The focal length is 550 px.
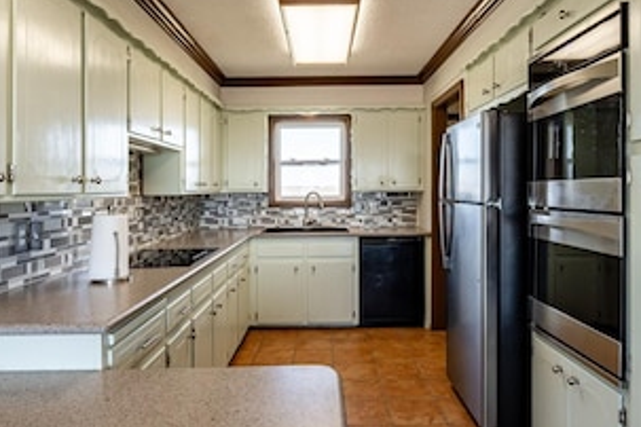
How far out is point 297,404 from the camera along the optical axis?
1.27m

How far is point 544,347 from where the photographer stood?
2.46 meters

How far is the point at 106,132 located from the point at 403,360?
285 cm

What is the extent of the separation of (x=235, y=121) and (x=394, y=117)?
158 cm

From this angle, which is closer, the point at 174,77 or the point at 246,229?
the point at 174,77

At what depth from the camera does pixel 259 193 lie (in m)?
5.61

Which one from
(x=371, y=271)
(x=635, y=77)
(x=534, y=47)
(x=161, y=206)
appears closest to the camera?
(x=635, y=77)

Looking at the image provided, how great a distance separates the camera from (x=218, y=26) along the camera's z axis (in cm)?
377

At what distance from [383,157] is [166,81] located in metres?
2.54

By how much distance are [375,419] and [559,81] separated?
2.12 metres

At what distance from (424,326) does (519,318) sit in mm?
2486

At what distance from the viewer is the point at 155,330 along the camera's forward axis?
222 centimetres

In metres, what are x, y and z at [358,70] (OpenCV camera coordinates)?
(0.37, -1.37, 5.19)

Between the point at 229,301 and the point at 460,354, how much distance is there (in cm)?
169

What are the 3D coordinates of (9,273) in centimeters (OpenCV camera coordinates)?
(-127, 25, 226)

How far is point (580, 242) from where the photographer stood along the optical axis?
2.07 metres

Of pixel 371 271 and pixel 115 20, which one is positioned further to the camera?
pixel 371 271

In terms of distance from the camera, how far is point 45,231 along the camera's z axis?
255cm

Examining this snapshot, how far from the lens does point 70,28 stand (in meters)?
2.10

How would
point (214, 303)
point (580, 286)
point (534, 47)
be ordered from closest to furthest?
point (580, 286) → point (534, 47) → point (214, 303)

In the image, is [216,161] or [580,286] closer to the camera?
[580,286]

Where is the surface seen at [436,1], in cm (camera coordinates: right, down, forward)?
(71, -129, 328)

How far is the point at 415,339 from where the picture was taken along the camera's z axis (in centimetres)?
486
